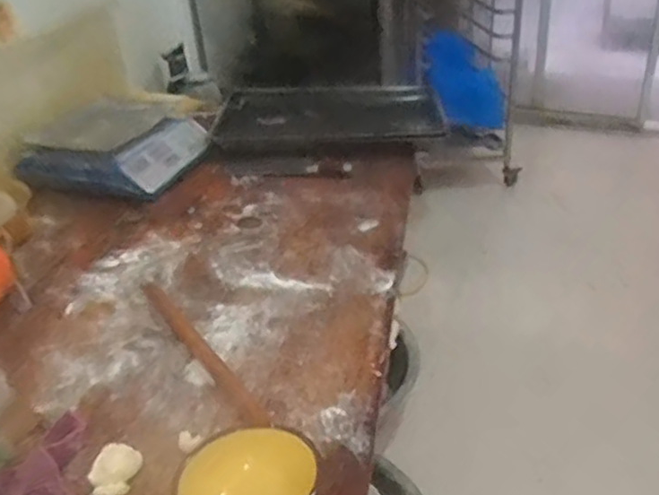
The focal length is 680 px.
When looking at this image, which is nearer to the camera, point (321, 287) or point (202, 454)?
point (202, 454)

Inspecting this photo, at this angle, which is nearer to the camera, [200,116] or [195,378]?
[195,378]

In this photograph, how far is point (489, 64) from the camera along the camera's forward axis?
2.547 metres

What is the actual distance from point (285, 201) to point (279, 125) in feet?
1.365

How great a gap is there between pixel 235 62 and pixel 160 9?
442 mm

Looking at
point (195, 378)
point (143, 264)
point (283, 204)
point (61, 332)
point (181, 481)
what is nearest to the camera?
point (181, 481)

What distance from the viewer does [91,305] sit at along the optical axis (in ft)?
3.546

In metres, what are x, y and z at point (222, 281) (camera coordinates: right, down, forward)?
(-0.167, 0.055, 1.123)

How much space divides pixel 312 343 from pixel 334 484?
0.806 ft

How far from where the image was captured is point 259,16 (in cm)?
223.5

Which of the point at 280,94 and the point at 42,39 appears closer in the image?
the point at 42,39

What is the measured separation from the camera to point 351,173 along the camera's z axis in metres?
1.398

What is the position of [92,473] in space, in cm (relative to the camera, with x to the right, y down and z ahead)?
(-26.2, 25.5, 79.1)

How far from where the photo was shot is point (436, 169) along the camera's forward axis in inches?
112.88

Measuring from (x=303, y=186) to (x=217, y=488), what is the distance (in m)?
0.787

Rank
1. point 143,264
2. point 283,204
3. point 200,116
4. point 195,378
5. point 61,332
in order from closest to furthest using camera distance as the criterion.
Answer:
point 195,378
point 61,332
point 143,264
point 283,204
point 200,116

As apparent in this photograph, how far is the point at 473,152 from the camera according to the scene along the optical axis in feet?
9.011

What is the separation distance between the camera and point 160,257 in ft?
3.880

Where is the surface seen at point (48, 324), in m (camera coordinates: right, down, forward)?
(-0.401, 0.113, 1.040)

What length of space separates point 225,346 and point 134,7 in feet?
3.602

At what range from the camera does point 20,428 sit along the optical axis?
2.802 feet

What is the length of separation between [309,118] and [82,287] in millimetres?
793

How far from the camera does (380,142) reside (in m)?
1.499
